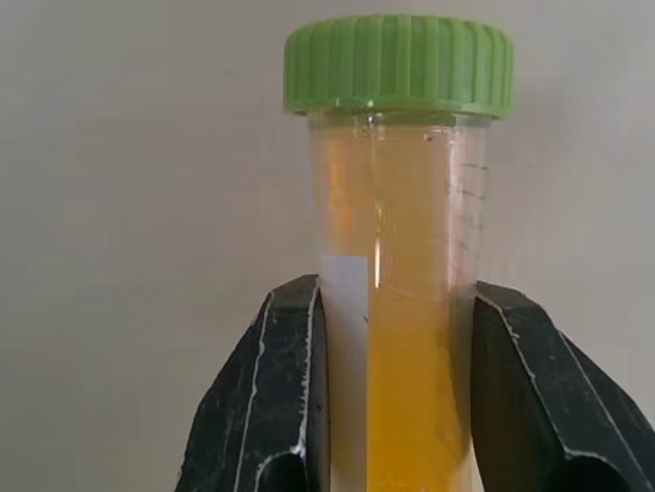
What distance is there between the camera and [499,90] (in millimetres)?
80

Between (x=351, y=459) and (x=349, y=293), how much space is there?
0.025 meters

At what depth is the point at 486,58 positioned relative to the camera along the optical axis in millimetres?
77

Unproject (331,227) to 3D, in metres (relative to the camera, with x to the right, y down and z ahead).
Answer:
(0.001, -0.003, 0.084)

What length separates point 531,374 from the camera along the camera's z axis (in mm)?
67

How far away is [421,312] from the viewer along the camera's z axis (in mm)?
80

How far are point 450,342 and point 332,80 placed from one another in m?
0.041

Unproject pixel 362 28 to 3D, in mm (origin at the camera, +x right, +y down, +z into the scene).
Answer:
(5, -29, 74)

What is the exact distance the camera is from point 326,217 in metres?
0.084

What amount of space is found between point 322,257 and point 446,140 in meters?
0.025

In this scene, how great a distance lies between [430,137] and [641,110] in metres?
0.073

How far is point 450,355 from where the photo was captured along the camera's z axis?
8.3 cm

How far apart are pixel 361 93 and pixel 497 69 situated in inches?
0.78

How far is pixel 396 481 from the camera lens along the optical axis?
0.275 ft

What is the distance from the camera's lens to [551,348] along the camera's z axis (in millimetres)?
71

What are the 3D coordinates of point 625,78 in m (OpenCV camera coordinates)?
(0.066, -0.037, 0.123)

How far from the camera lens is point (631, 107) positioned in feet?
0.403
